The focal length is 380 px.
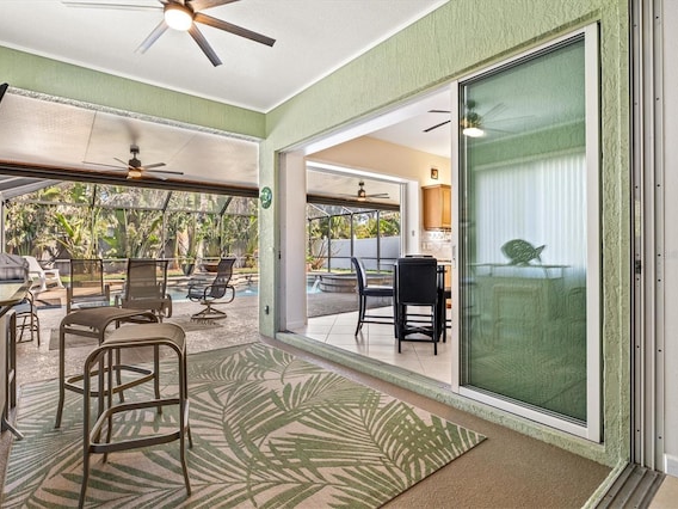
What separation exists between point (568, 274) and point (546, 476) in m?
1.03

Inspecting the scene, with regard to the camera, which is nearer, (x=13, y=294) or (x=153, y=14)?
(x=13, y=294)

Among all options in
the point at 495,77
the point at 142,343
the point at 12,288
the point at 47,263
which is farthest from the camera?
the point at 47,263

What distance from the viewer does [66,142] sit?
536 centimetres

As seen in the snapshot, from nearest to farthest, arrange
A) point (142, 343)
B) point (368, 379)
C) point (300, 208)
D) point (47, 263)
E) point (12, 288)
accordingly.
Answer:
point (142, 343), point (12, 288), point (368, 379), point (300, 208), point (47, 263)

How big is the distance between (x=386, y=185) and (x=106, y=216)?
7.07 m

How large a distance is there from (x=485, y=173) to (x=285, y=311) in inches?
116

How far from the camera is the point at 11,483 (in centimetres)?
162

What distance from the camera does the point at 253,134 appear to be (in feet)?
15.1

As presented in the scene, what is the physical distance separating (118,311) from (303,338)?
2111 mm

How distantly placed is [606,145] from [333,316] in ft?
14.4

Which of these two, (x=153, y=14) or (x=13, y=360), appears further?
(x=153, y=14)

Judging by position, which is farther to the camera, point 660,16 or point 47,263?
point 47,263

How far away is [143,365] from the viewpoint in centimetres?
333

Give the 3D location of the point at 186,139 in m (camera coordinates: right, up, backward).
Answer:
(-2.25, 1.70, -5.44)

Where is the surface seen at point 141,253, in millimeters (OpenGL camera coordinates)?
(-5270, 15, -9760)

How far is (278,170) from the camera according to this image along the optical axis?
4619mm

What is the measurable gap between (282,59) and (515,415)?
3.40 meters

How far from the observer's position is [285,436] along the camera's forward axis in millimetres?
2098

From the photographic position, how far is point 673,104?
1754 mm

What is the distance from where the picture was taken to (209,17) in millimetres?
2397

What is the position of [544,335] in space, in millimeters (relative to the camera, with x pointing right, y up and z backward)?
(1183, -465, -2221)

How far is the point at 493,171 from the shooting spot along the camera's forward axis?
2.46 metres
